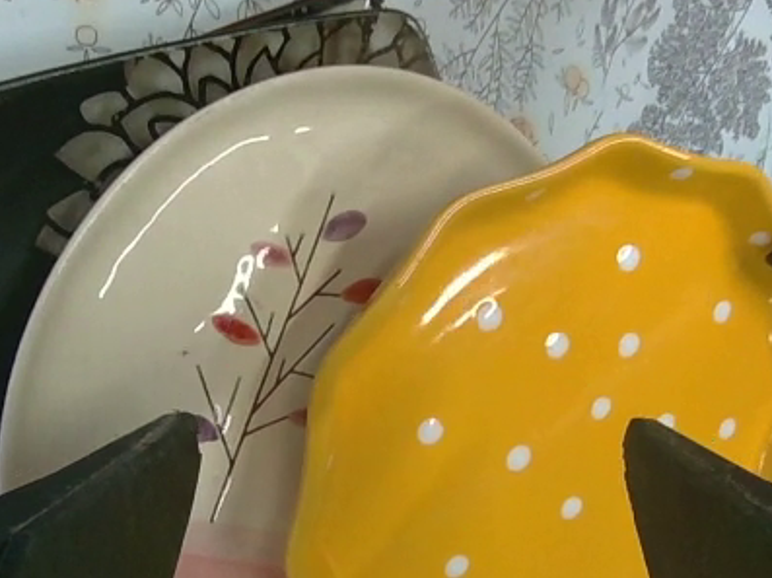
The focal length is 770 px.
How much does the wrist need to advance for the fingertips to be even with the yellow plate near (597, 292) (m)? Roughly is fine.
0.07 meters ahead.

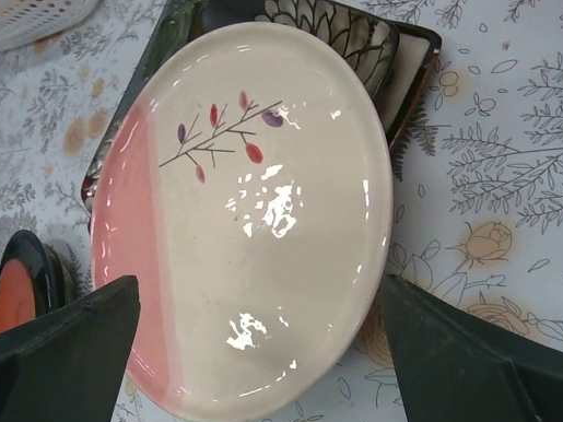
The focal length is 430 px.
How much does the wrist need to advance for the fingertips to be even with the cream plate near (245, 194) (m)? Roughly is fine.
0.07 meters ahead.

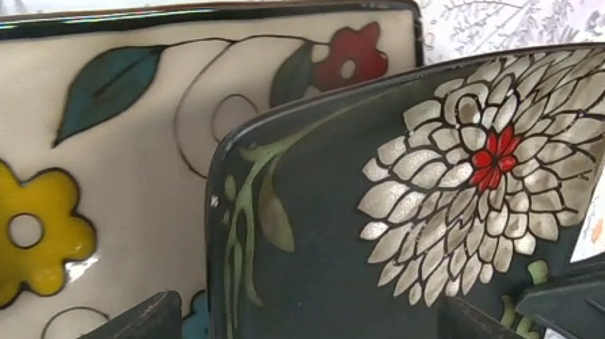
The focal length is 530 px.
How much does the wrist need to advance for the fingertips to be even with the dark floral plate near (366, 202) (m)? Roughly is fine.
0.05 meters ahead.

